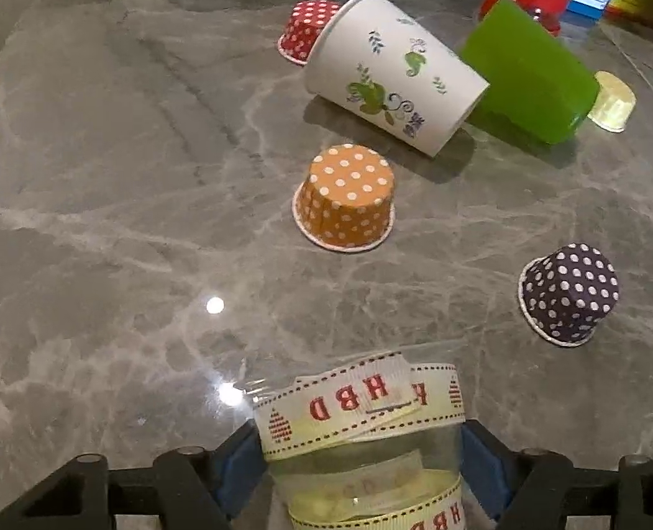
How far does the camera sit from pixel (x=47, y=202)? A rough figure will do.
212 mm

Can you tell if pixel (x=96, y=400) is more than 100 mm away from the camera? (yes/no)
yes

Pick the nearer of pixel (x=48, y=327) and pixel (x=451, y=44).
pixel (x=48, y=327)

What is the depth value of pixel (x=492, y=148)? A rough figure will do.
265 mm

Estimate the camera's range to pixel (x=447, y=301). A rough figure will do.
210 mm

